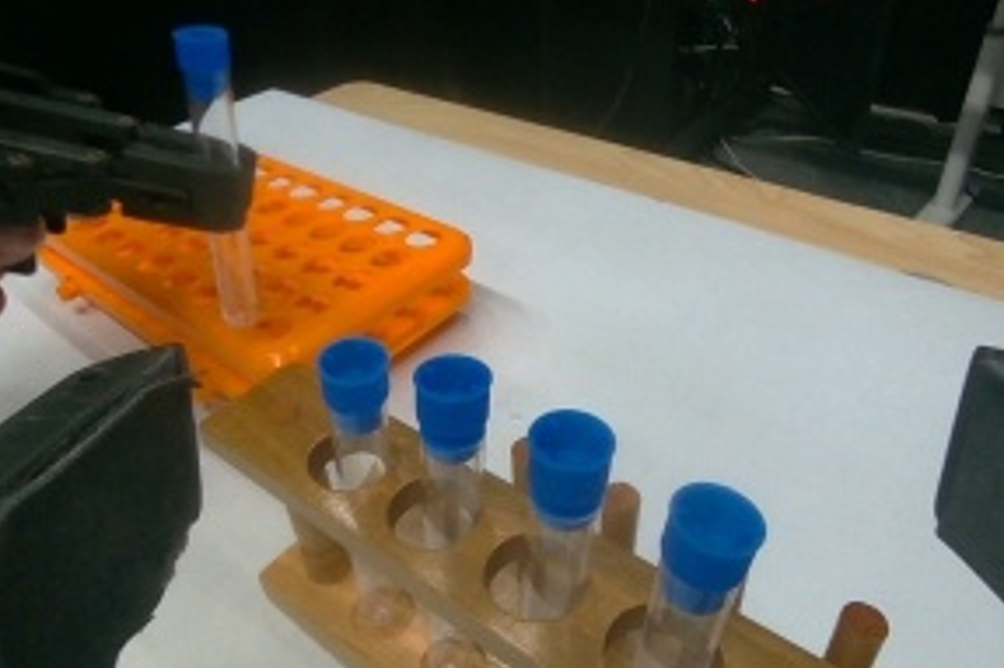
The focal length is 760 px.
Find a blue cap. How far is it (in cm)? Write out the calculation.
Position in the image: (568, 438)
Edge pixels: (571, 410), (571, 526)
Span in the image = 526 - 410 = 116 px
Physical span: about 2.2 cm
Distance = focal length * physical span / span in the image = 760 * 2.2 / 116 = 14.4 cm
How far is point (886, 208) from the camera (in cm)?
168.9
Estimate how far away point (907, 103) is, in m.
2.02
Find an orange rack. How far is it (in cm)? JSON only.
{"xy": [358, 260], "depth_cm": 34.9}
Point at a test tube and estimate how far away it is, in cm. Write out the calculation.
Position in the image: (715, 522)
Edge pixels: (657, 584), (728, 613)
Span in the image = sqrt((728 - 657)^2 + (613 - 584)^2) = 77 px
Physical span: about 1.3 cm
Distance = focal length * physical span / span in the image = 760 * 1.3 / 77 = 12.8 cm
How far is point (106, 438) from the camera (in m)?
0.07
